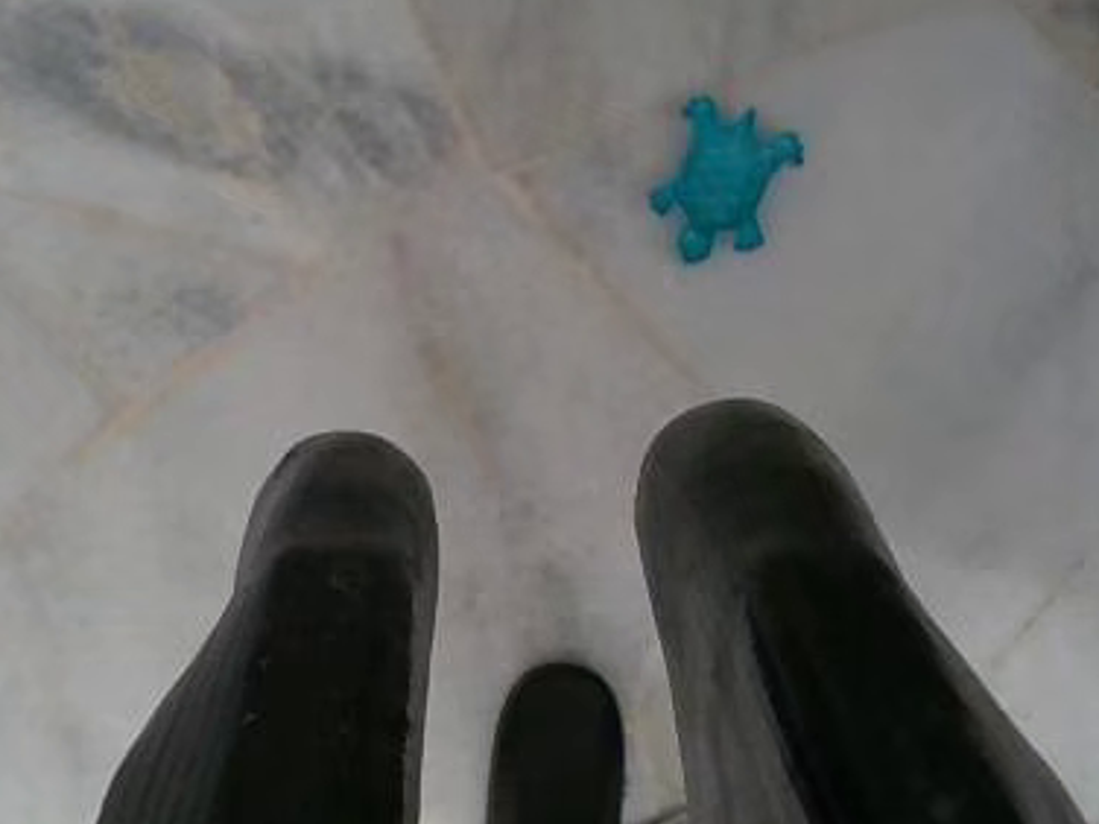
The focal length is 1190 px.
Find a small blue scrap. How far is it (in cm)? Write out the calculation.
Location: (729, 168)
Opposite edges: (697, 260), (752, 109)
Apparent span = sqrt((752 - 697)^2 + (260 - 109)^2) = 161 px
Real span: about 9.0 cm
Depth = focal length * real span / apparent span = 1190 * 9.0 / 161 = 66.5 cm
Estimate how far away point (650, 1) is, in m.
0.677
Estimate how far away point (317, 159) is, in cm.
67.0
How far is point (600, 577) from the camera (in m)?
0.649
